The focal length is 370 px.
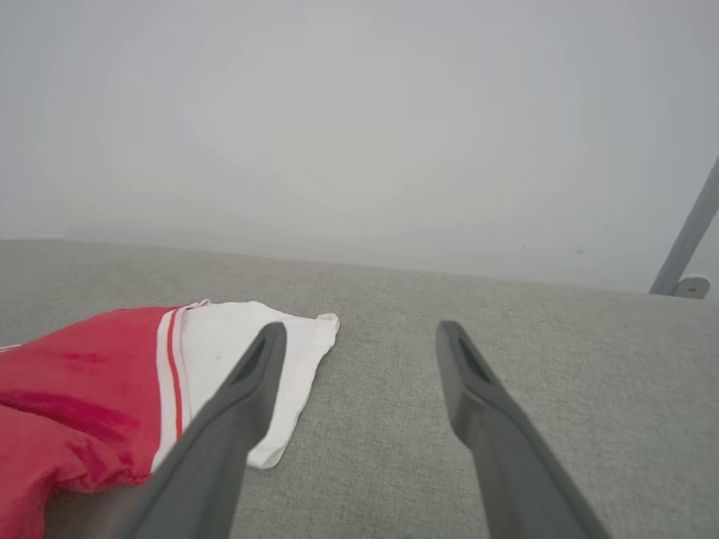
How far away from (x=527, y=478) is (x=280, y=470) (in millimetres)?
183

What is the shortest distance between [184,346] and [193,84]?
0.349 meters

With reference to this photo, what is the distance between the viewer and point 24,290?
380mm

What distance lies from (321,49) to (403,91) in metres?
0.101

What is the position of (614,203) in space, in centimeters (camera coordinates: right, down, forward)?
(30.2, -7.8, 44.0)

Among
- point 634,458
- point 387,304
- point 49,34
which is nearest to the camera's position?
point 634,458

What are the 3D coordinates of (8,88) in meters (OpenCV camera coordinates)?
(-0.506, -0.261, 0.505)

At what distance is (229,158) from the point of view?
19.73 inches

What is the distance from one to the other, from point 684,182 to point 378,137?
34.8 cm

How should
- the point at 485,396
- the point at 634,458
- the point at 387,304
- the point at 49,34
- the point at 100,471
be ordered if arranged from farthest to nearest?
1. the point at 49,34
2. the point at 387,304
3. the point at 634,458
4. the point at 100,471
5. the point at 485,396

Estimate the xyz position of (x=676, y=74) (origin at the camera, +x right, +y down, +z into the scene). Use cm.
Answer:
(31.2, -19.2, 35.7)

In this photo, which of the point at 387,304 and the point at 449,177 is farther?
the point at 449,177

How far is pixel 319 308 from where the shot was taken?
327 millimetres

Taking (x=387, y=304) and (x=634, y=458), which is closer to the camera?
(x=634, y=458)

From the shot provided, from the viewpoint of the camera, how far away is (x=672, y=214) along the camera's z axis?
433 millimetres

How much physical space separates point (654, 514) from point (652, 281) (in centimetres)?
39.2

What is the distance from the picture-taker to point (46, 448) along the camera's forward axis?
167 millimetres

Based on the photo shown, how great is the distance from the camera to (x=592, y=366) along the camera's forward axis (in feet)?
0.881

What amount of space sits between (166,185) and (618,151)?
588 millimetres

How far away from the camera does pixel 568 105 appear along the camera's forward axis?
1.286ft

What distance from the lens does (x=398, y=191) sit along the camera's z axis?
0.483 m

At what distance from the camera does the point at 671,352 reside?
282mm
